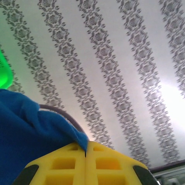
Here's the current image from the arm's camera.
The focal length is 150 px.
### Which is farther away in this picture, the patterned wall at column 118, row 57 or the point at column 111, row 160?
patterned wall at column 118, row 57

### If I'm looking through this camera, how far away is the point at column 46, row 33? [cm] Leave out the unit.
56.5

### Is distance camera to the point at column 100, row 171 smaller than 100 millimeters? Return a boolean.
true

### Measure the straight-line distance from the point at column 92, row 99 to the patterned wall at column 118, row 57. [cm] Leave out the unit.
19.4

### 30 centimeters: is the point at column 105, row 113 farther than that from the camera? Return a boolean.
true

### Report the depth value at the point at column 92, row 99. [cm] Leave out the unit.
63.6

